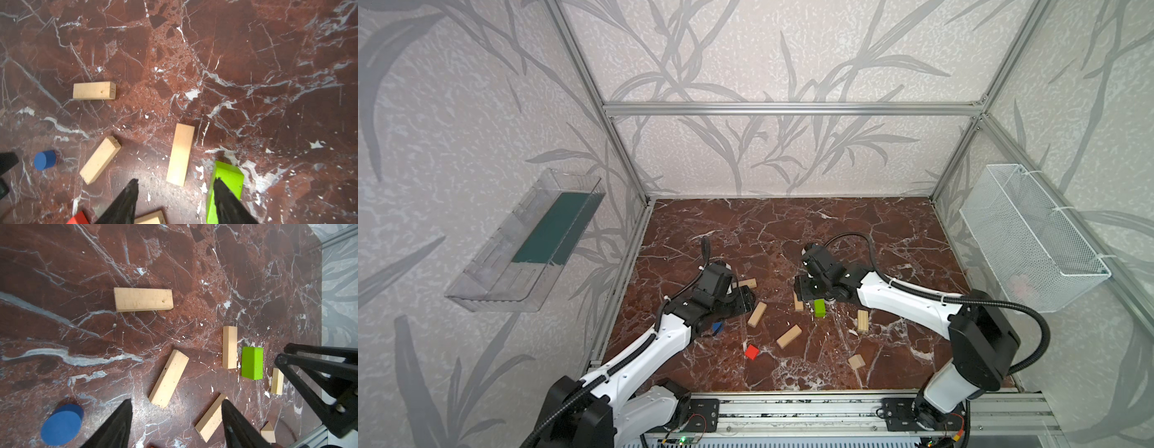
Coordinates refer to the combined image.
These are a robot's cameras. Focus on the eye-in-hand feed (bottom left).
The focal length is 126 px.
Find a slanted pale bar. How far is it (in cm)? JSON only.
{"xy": [168, 378], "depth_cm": 17.8}
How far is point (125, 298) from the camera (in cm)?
15.3
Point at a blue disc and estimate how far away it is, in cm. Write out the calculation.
Position in the image: (61, 425)
Edge pixels: (51, 415), (75, 436)
Apparent size = sqrt((75 - 51)^2 + (436 - 415)^2) = 32 px
Physical size: about 3.0 cm
Depth = focal length * physical size / apparent size = 126 * 3.0 / 32 = 11.8 cm
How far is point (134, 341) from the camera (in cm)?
17.1
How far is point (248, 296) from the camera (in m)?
0.290
